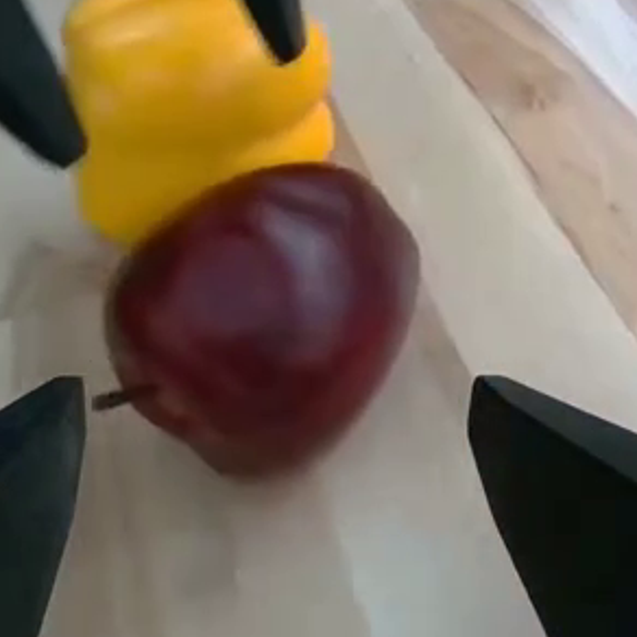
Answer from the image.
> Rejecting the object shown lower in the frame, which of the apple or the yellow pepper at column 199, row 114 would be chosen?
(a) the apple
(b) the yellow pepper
(b) the yellow pepper
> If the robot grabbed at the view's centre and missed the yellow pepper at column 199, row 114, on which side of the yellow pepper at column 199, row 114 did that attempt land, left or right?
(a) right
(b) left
(a) right
